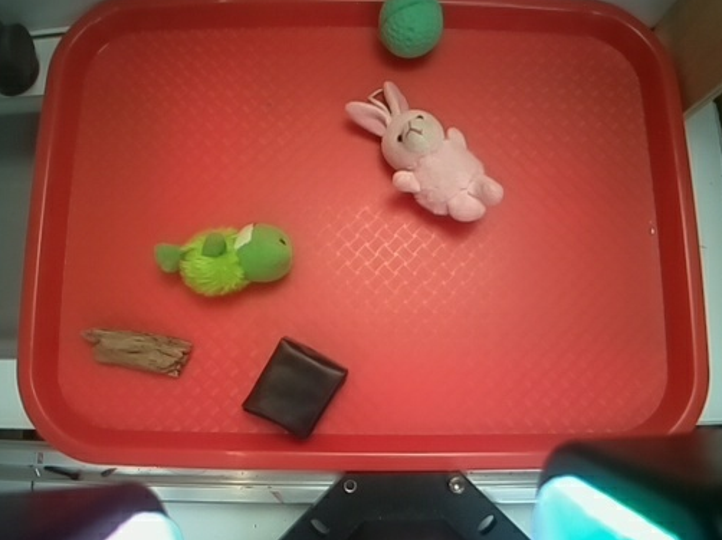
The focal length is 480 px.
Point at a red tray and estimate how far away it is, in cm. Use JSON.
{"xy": [357, 435], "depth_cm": 27.4}
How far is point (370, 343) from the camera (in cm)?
28.0
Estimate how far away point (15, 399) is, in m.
0.28
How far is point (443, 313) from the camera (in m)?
0.28
